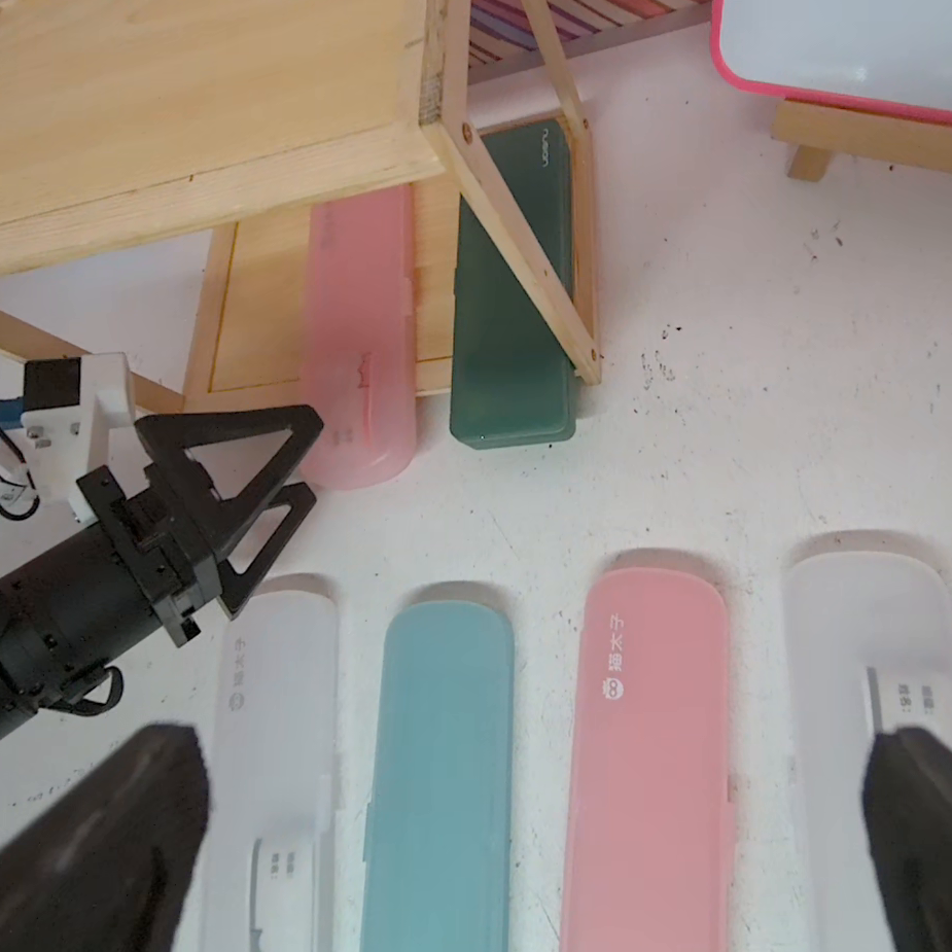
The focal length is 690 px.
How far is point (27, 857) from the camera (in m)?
0.074
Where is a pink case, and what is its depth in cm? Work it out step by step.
Position in the image: (650, 841)
Edges: (572, 778), (728, 784)
Apparent size = sqrt((728 - 572)^2 + (784 - 778)^2) = 156 px
True size ≈ 7.5 cm
Depth = focal length * true size / apparent size = 690 * 7.5 / 156 = 33.2 cm
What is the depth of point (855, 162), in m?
0.429
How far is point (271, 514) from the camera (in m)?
0.431
